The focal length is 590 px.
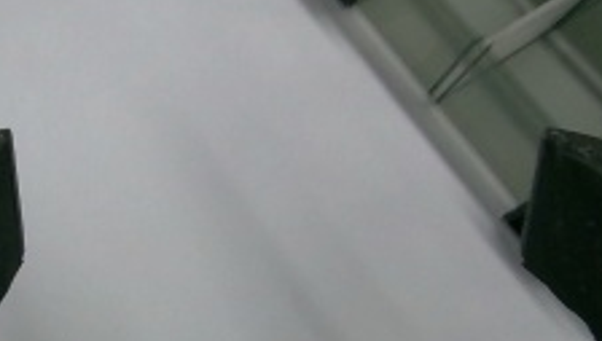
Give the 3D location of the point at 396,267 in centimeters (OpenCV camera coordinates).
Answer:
(3.0, 3.0, 19.6)

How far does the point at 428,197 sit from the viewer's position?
0.21 meters

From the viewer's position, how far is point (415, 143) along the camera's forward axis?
0.21m

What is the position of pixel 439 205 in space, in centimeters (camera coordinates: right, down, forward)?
(4.5, 1.1, 20.5)

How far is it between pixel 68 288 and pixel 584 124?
0.19m

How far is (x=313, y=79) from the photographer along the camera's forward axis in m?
0.21

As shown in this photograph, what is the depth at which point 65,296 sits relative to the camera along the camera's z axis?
172 millimetres

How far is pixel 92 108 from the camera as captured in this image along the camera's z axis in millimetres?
192

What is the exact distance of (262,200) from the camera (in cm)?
19.4

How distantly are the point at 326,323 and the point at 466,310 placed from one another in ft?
0.15

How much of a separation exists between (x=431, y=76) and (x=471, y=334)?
3.32 inches

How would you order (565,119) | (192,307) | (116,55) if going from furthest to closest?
(565,119) → (116,55) → (192,307)

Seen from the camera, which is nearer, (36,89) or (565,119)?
(36,89)

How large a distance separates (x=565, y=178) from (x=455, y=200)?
4.76 inches

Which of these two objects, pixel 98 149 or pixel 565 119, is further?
pixel 565 119

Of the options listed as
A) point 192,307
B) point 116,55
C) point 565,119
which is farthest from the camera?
point 565,119

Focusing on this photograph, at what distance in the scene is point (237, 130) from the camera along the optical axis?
0.656ft

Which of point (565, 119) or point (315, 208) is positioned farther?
point (565, 119)

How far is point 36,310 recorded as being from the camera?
0.555ft

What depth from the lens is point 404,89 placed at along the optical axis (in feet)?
0.71

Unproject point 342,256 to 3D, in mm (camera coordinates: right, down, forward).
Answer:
(13, 27, 193)

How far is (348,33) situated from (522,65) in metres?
0.07

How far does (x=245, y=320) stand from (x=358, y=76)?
0.10m
